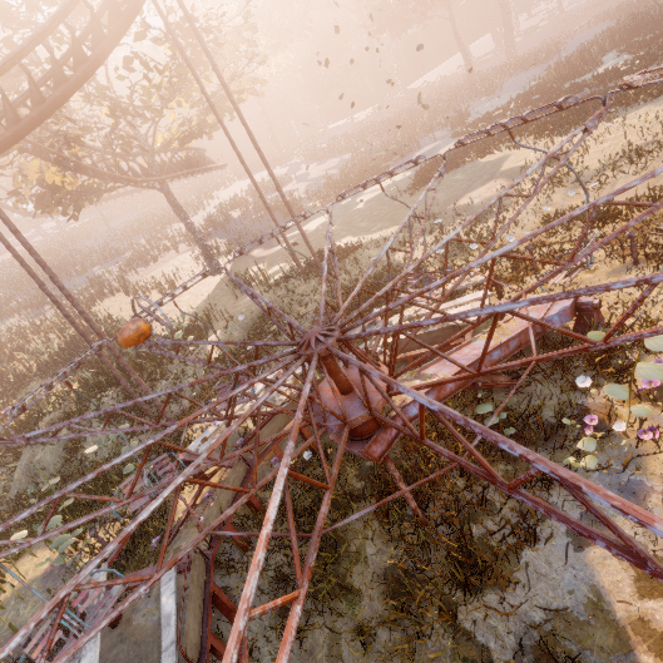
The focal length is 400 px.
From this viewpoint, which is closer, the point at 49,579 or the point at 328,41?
the point at 49,579

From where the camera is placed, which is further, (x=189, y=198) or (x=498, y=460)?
(x=189, y=198)

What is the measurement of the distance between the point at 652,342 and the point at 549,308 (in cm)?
313

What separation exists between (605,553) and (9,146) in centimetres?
1487

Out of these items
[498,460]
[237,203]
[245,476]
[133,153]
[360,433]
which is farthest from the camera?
[237,203]

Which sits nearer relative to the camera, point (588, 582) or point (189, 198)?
point (588, 582)

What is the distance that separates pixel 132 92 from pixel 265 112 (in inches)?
1509

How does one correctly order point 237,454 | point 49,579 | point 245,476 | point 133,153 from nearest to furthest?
point 237,454
point 245,476
point 49,579
point 133,153

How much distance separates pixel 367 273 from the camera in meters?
5.37

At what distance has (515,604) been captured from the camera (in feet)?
15.1

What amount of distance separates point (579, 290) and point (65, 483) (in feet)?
53.2

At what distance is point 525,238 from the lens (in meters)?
3.89

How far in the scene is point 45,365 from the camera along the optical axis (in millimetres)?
21423

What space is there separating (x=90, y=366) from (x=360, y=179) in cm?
2302

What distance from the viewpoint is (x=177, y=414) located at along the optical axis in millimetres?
13894

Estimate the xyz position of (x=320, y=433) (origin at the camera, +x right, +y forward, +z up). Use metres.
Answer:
(-0.13, 4.43, -1.12)

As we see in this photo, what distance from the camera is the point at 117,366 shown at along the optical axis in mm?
14780

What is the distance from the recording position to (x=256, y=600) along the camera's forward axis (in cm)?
626

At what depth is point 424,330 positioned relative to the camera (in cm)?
889

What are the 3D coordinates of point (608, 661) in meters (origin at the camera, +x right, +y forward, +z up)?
(2.78, 4.20, -3.31)

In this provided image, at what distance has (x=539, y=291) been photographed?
9525mm

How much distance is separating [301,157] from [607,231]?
146 ft

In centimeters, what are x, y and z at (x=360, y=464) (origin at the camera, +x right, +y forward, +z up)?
(53, 770, -253)
